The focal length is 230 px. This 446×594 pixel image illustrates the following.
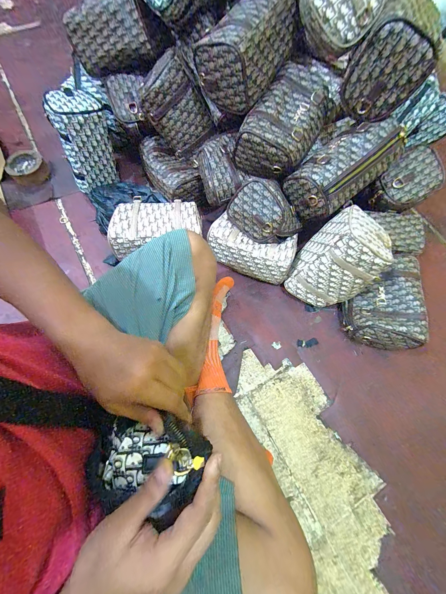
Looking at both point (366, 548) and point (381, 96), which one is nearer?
point (381, 96)

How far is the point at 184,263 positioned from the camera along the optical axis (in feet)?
1.370

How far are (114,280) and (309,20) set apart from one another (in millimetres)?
640

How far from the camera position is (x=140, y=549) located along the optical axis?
18.1 centimetres

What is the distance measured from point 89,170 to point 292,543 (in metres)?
0.920

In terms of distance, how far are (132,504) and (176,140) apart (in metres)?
0.773

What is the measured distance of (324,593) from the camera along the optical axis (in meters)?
0.456

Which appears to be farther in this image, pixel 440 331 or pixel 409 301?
pixel 440 331

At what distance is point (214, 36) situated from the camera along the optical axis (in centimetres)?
45.4

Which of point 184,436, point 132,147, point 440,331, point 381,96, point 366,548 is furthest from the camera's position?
point 440,331

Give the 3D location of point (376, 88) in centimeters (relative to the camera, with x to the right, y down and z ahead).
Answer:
(28.7, -39.0, 43.2)

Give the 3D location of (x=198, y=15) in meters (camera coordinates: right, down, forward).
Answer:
(-0.059, -0.662, 0.544)

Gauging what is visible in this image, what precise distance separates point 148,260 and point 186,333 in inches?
6.16

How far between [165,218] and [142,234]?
0.073 meters

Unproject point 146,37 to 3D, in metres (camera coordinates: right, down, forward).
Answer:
(-0.186, -0.627, 0.558)

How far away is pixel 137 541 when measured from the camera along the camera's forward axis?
7.33 inches

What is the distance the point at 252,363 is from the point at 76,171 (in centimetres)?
73.9

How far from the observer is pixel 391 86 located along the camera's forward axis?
1.376 ft

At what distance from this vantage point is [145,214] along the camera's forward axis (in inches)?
23.36

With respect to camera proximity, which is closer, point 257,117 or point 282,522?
point 282,522

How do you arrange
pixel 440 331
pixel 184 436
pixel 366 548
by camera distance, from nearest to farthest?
pixel 184 436 → pixel 366 548 → pixel 440 331

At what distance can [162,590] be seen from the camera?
0.577 feet

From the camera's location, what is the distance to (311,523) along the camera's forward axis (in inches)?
19.34
